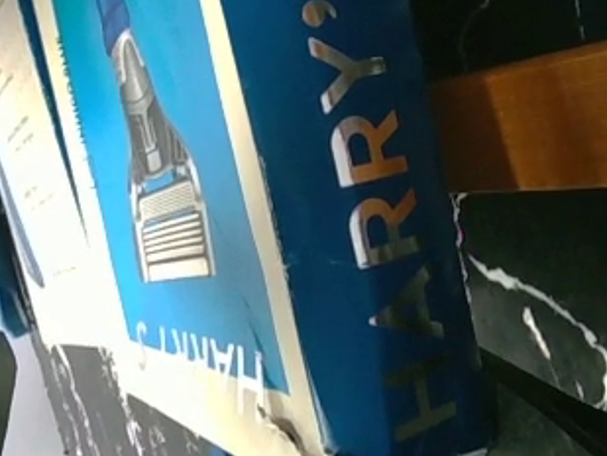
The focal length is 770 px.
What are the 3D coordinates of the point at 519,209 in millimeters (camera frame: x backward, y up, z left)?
(-163, 4, -44)

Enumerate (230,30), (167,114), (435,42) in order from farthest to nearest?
(435,42) > (167,114) > (230,30)

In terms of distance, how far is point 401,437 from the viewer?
113mm

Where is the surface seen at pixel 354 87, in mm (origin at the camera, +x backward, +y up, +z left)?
(-112, 20, -7)

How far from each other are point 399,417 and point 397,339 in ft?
0.038

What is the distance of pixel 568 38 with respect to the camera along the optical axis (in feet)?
0.464

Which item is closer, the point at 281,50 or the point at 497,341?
the point at 281,50

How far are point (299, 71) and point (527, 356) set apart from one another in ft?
0.308

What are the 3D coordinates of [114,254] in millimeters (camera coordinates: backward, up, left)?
(-190, -7, 48)

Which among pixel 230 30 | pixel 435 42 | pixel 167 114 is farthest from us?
pixel 435 42

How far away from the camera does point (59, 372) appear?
0.600 metres

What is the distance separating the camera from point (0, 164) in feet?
0.916

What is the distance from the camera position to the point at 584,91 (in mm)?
113

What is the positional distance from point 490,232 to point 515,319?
2.0 cm

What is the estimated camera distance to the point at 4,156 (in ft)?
0.895

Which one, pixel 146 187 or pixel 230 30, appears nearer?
pixel 230 30

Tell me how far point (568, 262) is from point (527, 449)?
59 millimetres

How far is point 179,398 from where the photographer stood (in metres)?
0.167

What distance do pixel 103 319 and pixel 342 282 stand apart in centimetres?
12.3

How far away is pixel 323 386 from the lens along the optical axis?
0.363 feet

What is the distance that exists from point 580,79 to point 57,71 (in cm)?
13.4

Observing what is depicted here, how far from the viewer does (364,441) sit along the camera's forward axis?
4.38 inches

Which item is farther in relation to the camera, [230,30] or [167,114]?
[167,114]
